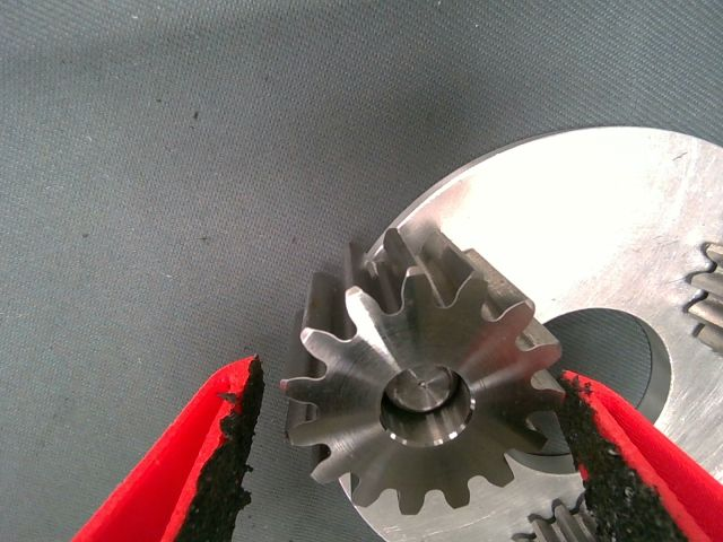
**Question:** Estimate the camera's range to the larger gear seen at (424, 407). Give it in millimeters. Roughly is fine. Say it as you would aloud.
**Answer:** eighty-four millimetres

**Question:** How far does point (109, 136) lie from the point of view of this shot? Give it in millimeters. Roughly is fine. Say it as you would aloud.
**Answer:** ninety-seven millimetres

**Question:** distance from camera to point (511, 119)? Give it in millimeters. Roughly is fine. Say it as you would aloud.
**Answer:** one hundred three millimetres

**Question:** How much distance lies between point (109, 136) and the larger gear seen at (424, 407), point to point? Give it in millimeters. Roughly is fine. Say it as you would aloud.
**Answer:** eighty-nine millimetres

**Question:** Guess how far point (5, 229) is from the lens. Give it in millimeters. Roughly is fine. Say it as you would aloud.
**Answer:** one hundred one millimetres

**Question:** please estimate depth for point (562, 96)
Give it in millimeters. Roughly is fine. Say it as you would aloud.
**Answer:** one hundred three millimetres

